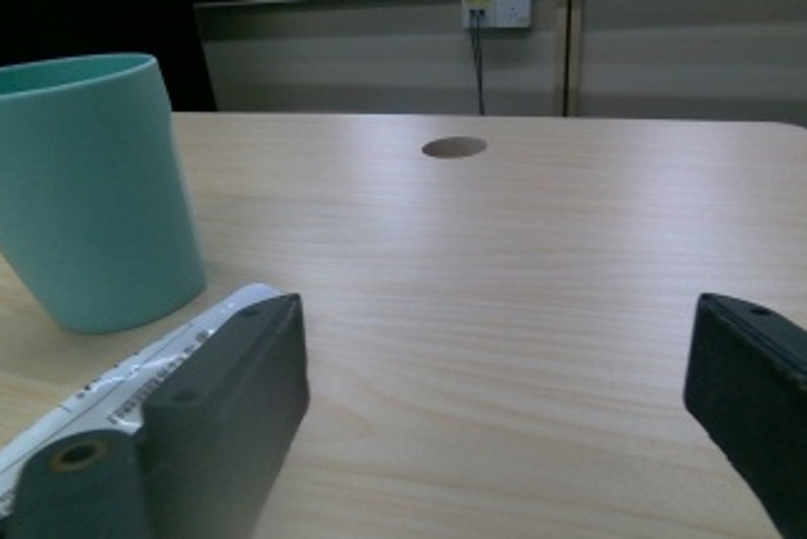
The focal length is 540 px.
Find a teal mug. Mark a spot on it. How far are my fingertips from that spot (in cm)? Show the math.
Where the fingertips would meet: at (493, 324), depth ≈ 11.2 cm
Teal mug: at (50, 150), depth ≈ 18.6 cm
Forward = object depth - fingertip depth = 18.6 - 11.2 = 7.4 cm
Right of the fingertips ≈ -14.8 cm
Down from the fingertips ≈ -5.6 cm
Straight-line distance = √(forward² + right² + down²) = √(7.4² + (-14.8)² + (-5.6)²) = 17.5 cm
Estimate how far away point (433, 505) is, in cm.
14.9
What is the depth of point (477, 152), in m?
0.392
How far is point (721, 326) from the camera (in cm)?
8.9
